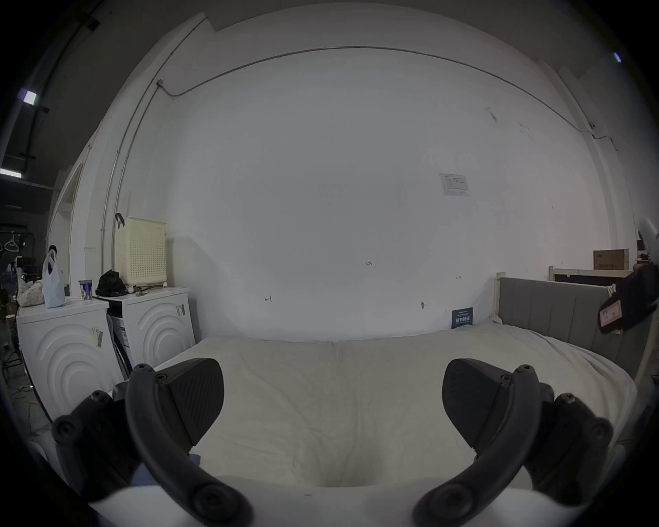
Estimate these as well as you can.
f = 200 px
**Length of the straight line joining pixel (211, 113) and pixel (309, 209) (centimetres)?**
147.6

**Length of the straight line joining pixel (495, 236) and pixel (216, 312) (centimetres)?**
211.5

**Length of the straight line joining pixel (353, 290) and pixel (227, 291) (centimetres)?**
85.6

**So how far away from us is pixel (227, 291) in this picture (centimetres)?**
123.6

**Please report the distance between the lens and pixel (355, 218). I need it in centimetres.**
116.9

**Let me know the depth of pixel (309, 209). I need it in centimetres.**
119.1

